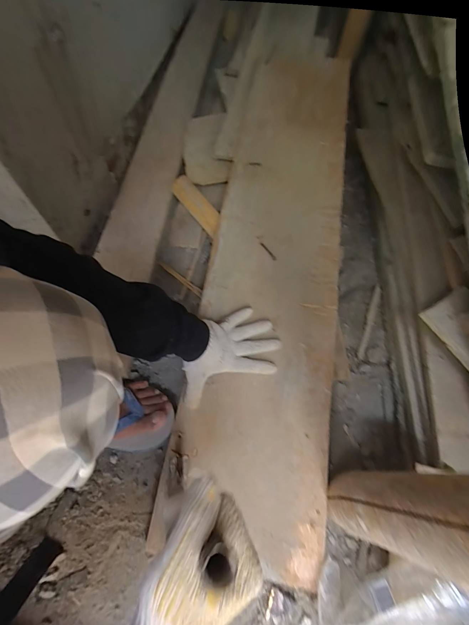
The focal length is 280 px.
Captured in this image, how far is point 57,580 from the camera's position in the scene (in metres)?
0.384

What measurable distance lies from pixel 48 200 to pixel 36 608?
0.621m

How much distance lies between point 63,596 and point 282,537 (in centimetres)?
30.8

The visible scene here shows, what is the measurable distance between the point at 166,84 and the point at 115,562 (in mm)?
1047

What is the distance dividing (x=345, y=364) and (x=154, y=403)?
13.67 inches

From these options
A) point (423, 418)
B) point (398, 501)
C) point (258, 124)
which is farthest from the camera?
point (258, 124)

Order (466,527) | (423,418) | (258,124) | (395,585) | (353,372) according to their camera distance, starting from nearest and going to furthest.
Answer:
(466,527) < (395,585) < (423,418) < (353,372) < (258,124)

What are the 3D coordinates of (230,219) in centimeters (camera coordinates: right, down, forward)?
(-0.9, -19.0, 56.5)

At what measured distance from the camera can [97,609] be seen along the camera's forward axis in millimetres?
372

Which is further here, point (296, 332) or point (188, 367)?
point (296, 332)

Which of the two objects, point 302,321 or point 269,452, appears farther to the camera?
point 302,321

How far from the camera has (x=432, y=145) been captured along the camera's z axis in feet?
1.585

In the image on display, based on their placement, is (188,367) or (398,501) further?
(188,367)

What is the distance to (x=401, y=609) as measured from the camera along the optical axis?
1.018 ft

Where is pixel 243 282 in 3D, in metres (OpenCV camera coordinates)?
(0.018, -0.057, 0.517)

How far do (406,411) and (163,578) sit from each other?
1.454ft

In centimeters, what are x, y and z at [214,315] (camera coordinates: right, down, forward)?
(-3.7, 0.6, 50.6)

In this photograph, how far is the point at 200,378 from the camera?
0.440 m

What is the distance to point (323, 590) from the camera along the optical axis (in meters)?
0.369

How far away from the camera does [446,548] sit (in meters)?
0.186

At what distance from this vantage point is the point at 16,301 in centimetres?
13.7

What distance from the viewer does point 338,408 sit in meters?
0.491

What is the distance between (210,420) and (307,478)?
0.169 meters
